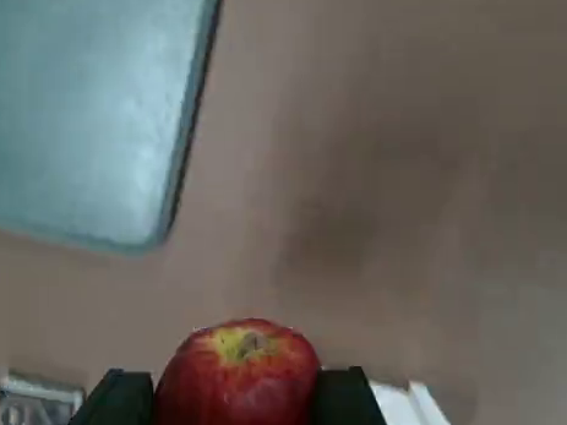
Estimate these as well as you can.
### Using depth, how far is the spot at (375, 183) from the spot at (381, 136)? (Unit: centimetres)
3.9 centimetres

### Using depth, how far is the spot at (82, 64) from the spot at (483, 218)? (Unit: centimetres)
36.3 centimetres

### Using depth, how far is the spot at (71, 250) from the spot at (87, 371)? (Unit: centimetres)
11.9 centimetres

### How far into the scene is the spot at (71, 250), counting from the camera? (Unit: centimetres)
41.1 centimetres

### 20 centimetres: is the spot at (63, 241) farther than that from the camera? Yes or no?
yes

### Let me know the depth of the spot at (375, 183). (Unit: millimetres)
412 millimetres

